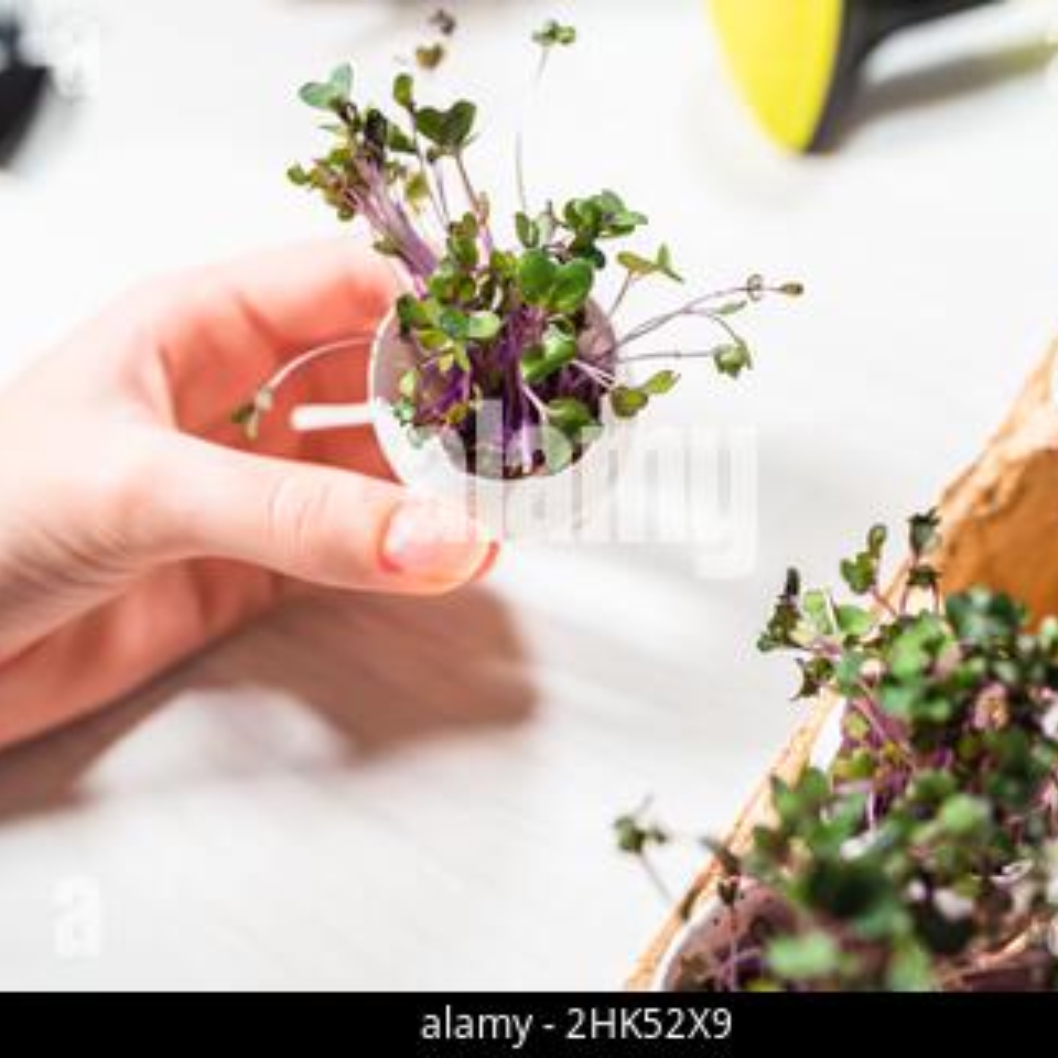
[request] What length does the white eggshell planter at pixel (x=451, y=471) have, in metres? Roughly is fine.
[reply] Around 0.05 metres, longest side.
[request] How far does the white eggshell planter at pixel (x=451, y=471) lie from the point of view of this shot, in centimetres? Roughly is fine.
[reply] It's about 37 centimetres away.
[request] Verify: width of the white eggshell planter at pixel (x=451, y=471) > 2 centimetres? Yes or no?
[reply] Yes.
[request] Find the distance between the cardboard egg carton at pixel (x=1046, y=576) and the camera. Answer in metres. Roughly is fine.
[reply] Its depth is about 0.42 metres.
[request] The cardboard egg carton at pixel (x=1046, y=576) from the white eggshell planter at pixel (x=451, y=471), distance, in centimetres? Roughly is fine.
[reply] roughly 11 centimetres
